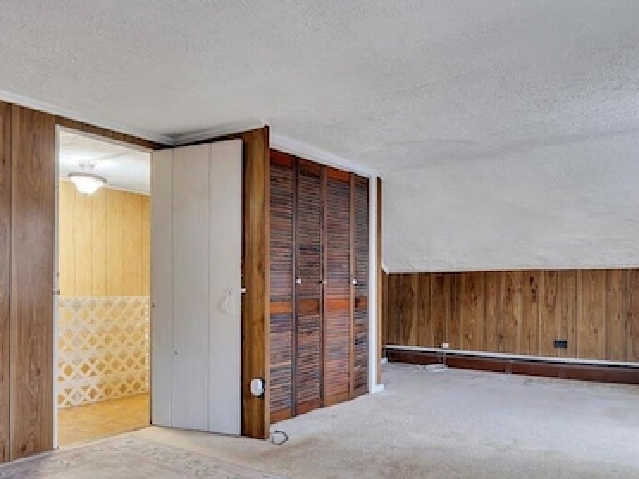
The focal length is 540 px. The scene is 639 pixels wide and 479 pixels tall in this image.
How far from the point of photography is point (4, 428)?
2851 millimetres

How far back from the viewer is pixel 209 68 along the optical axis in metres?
2.66

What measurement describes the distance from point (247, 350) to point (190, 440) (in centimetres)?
67

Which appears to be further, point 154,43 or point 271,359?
point 271,359

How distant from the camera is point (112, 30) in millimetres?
2226

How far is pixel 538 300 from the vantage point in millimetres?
6111

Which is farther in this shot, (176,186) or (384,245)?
(384,245)

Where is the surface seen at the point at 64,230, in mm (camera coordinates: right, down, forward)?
(-2516, -86, 5243)

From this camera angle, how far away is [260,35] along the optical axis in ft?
7.57

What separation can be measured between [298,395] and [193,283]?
45.8 inches

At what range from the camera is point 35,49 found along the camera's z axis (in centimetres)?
240

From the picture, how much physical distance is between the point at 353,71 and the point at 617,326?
14.7 feet

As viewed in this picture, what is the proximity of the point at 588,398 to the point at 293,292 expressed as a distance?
286cm

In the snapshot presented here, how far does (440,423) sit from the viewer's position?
386 centimetres

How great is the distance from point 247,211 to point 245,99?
0.78m

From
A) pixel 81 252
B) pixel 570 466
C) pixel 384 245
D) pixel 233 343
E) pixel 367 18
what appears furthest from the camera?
pixel 384 245

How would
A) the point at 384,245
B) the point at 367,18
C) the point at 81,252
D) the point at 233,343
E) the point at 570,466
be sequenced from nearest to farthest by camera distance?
the point at 367,18 < the point at 570,466 < the point at 233,343 < the point at 81,252 < the point at 384,245

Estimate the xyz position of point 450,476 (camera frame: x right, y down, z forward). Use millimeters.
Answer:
(673, 1228, 2753)

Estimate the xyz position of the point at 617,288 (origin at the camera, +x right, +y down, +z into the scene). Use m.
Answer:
(3.07, 0.52, 5.73)

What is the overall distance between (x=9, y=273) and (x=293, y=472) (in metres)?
1.92

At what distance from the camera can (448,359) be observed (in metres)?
6.53

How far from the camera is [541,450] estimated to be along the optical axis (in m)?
3.23

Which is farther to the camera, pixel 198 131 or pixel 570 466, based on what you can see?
pixel 198 131
